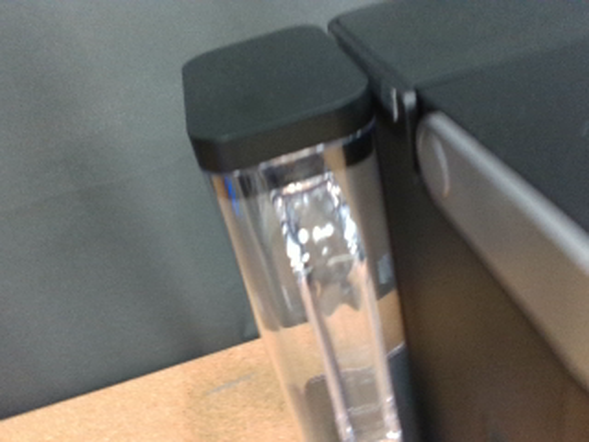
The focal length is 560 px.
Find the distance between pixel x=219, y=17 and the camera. Roughly 16.9 inches.
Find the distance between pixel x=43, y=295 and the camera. Roughly 19.8 inches.
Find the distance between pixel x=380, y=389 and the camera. Roughly 9.8 inches.
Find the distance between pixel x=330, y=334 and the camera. Roughly 9.0 inches.
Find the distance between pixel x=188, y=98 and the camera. Roughly 10.1 inches.
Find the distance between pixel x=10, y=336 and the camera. Roughly 20.3 inches.
